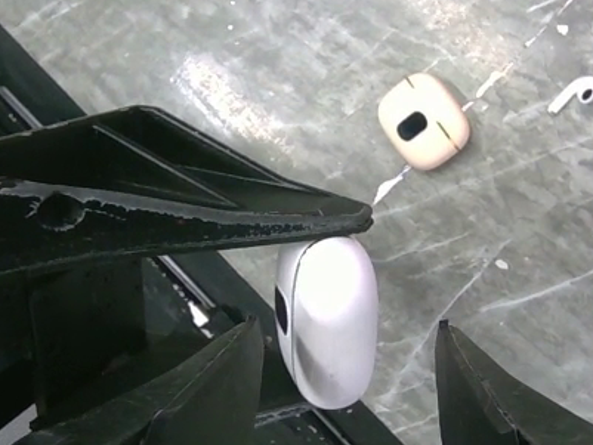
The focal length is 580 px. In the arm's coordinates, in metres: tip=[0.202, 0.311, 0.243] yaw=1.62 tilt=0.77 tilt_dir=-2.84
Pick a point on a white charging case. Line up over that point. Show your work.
White charging case: pixel (327, 286)
Spot straight below the gripper: (359, 322)
Offset right in the image ≈ -0.008 m
Offset up in the image ≈ 0.011 m
Image right, in the arm's axes = (cos(yaw), sin(yaw)) = (cos(1.62), sin(1.62)) = (-0.049, 0.999)
Image up, in the arm's axes = (-sin(yaw), cos(yaw)) = (-0.999, -0.049)
Move = offset right * image right + offset up * image up = -0.008 * (-0.049, 0.999) + 0.011 * (-0.999, -0.049) = (-0.011, -0.009) m
Goal = tip + move = (0.202, 0.311) + (-0.011, -0.009) = (0.191, 0.302) m
Distance to move = sqrt((-0.011)^2 + (-0.009)^2) = 0.014 m
Lined up before moving (within 0.02 m)? 0.014 < 0.02, so yes
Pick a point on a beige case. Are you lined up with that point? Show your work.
Beige case: pixel (422, 119)
Spot straight below the gripper: (359, 322)
Offset right in the image ≈ -0.013 m (measured in the arm's xy plane; from this camera angle, the point appears right of the landing spot)
Offset up in the image ≈ 0.076 m
Image right, in the arm's axes = (cos(yaw), sin(yaw)) = (cos(1.62), sin(1.62)) = (-0.049, 0.999)
Image up, in the arm's axes = (-sin(yaw), cos(yaw)) = (-0.999, -0.049)
Move = offset right * image right + offset up * image up = -0.013 * (-0.049, 0.999) + 0.076 * (-0.999, -0.049) = (-0.075, -0.017) m
Goal = tip + move = (0.202, 0.311) + (-0.075, -0.017) = (0.127, 0.294) m
Distance to move = sqrt((-0.075)^2 + (-0.017)^2) = 0.077 m
Lined up (within 0.02 m)? 0.077 >= 0.02, so no
